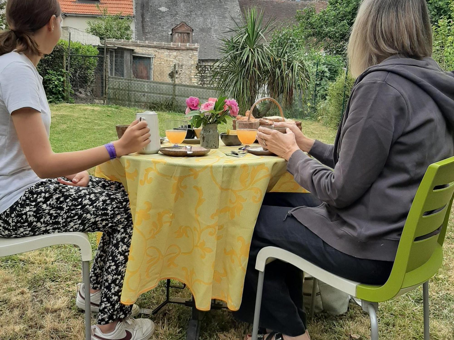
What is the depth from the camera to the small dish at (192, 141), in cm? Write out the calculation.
Opposite edges: (183, 141), (200, 141)
Actual size across the line of sight ≈ 9.5 cm
Size in pixels = 200 - 183 = 17 px
Focal length ≈ 380 px
Depth = focal length × actual size / size in pixels = 380 × 9.5 / 17 = 212.4 cm
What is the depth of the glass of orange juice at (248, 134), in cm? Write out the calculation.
Opposite edges: (247, 119), (247, 146)
Actual size across the line of sight ≈ 13.9 cm
Size in pixels = 146 - 119 = 27 px
Depth = focal length × actual size / size in pixels = 380 × 13.9 / 27 = 195.6 cm
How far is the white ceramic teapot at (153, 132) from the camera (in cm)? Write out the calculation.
Opposite edges: (146, 111), (150, 154)
Actual size across the line of sight ≈ 18.4 cm
Size in pixels = √((150 - 146)² + (154 - 111)²) = 43 px
Depth = focal length × actual size / size in pixels = 380 × 18.4 / 43 = 162.6 cm
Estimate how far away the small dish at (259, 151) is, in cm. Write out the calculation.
Opposite edges: (247, 152), (272, 152)
Actual size across the line of sight ≈ 11.5 cm
Size in pixels = 272 - 247 = 25 px
Depth = focal length × actual size / size in pixels = 380 × 11.5 / 25 = 174.8 cm
